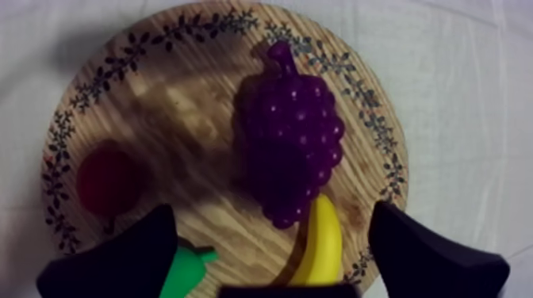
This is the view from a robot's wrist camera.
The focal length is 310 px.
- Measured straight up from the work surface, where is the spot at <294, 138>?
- 5.2 cm
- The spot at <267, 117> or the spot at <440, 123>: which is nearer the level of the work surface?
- the spot at <440, 123>
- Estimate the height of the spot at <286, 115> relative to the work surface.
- 5.1 cm
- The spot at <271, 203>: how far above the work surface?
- 3.2 cm
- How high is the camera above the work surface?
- 24.1 cm
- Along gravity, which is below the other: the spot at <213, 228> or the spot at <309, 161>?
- the spot at <213, 228>
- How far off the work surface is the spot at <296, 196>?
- 4.1 cm
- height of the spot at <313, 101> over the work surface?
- 5.1 cm
